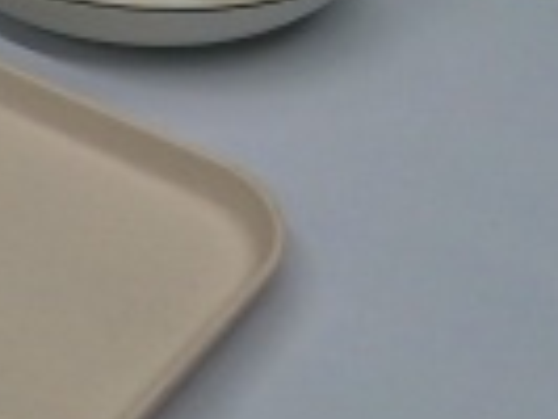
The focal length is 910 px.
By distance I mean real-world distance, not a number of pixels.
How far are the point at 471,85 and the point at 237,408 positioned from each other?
0.176 meters

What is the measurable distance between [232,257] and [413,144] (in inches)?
3.46

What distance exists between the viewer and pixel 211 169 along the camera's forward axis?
0.867 ft

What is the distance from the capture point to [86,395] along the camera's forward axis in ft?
0.682

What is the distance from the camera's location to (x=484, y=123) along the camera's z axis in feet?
1.078

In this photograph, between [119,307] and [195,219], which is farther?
[195,219]

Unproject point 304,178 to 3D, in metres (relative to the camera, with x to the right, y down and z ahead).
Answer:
(0.006, -0.010, 0.290)

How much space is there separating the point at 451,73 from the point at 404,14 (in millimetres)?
42

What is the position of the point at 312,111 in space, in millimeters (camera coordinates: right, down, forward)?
(10, -33, 320)

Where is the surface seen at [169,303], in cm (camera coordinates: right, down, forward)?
(-2.8, 2.4, 23.5)

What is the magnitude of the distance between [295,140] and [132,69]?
66 millimetres

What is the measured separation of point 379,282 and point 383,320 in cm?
1.4

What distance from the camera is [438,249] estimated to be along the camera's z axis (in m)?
0.273

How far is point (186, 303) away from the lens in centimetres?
23.6

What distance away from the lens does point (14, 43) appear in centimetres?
32.6

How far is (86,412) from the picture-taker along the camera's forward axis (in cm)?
20.4

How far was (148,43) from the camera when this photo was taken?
314mm

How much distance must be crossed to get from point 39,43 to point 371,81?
0.120 metres

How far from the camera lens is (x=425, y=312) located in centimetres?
25.3
